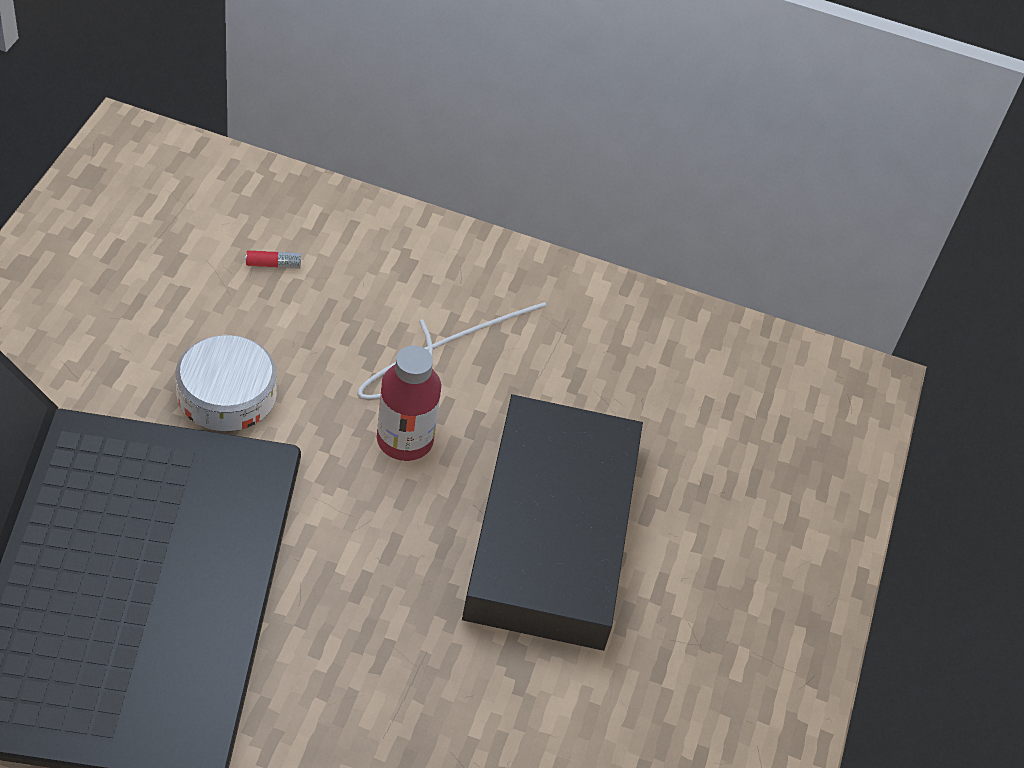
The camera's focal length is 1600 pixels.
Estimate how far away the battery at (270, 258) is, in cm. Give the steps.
True size ≈ 5.0 cm
Edges: (245, 257), (300, 260)
Apparent size = √((300 - 245)² + (260 - 257)²) = 55 px
Depth = focal length · true size / apparent size = 1600 · 5.0 / 55 = 145.5 cm
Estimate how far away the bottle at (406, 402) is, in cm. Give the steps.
True size ≈ 4.8 cm
Edges: (380, 400), (438, 406)
Apparent size = √((438 - 380)² + (406 - 400)²) = 58 px
Depth = focal length · true size / apparent size = 1600 · 4.8 / 58 = 132.4 cm
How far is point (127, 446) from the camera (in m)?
1.325
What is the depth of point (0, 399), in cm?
128.0
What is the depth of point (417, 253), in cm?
152.1
